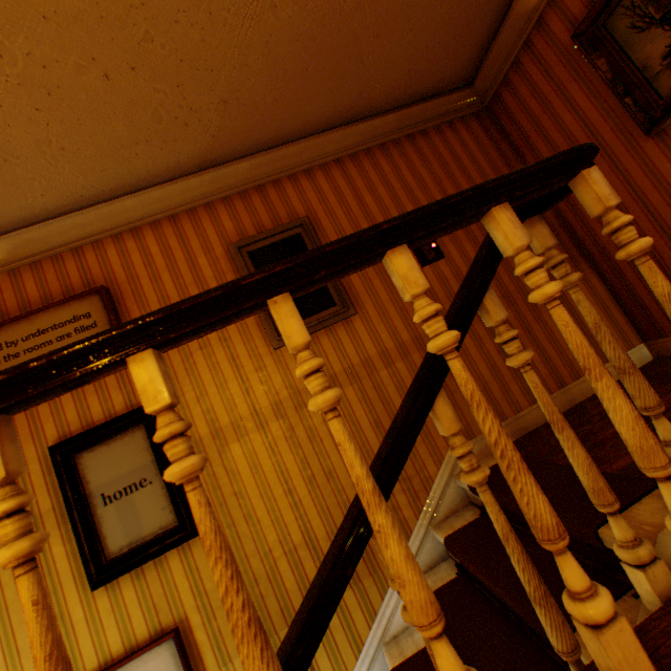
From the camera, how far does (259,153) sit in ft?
10.0

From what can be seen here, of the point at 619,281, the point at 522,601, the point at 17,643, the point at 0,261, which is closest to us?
the point at 522,601

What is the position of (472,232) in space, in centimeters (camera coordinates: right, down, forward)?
(130, -98, 319)

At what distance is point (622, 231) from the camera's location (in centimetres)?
99

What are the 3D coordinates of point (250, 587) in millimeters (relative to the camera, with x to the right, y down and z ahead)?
(-590, 1742, 2318)

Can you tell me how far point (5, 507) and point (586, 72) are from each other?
4044 millimetres

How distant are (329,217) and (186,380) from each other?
6.13ft

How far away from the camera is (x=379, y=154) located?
330 cm

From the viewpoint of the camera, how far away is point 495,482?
2125 millimetres

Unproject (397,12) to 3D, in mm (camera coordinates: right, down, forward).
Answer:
(452, -2344, 2432)

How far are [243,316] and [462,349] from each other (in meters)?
2.45

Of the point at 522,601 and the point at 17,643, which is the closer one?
the point at 522,601

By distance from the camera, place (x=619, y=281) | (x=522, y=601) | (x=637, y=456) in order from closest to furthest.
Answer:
(x=637, y=456), (x=522, y=601), (x=619, y=281)

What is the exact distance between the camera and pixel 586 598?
731 millimetres

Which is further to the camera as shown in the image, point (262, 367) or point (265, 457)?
point (262, 367)

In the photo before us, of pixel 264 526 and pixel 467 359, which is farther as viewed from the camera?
pixel 467 359

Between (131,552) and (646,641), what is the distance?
8.80 ft

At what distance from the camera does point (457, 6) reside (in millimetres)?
2607

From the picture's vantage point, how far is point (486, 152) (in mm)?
3441

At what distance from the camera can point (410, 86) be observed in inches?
123

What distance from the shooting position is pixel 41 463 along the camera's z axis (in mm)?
2377

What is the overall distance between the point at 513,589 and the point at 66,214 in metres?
3.88

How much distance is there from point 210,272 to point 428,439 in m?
2.27
